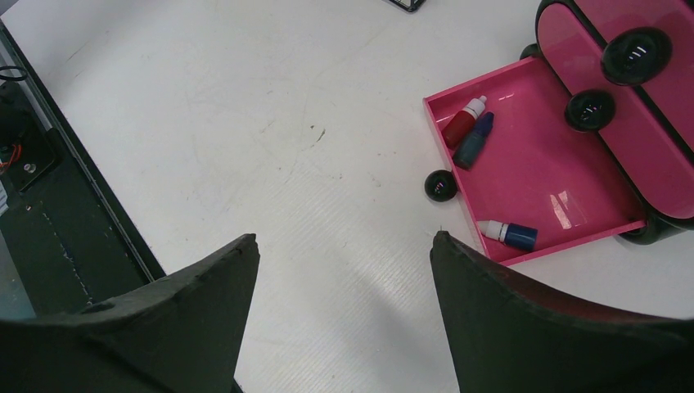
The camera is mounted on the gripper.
(1) If the robot picked up the ribbed white cap seen at [475, 106] and carried it to the round black knob seen at [637, 53], would that object end up farther from the camera or closer to it than where it started?
Solution: Closer.
(2) Is the ribbed white cap seen at [475, 106] positioned on the right of my jaws? Yes or no?
Solution: Yes.
(3) Which is it for the shallow glossy pink plastic drawer seen at [545, 183] to reach the round black knob seen at [637, 53]: farther from the camera, or closer to it?
Solution: Closer.
(4) Tell me: right or left, which direction moves the gripper toward the round black knob seen at [637, 53]?
Solution: Right.
(5) Would the gripper have to move left to line up with the shallow glossy pink plastic drawer seen at [545, 183]? Yes or no?
Solution: No.
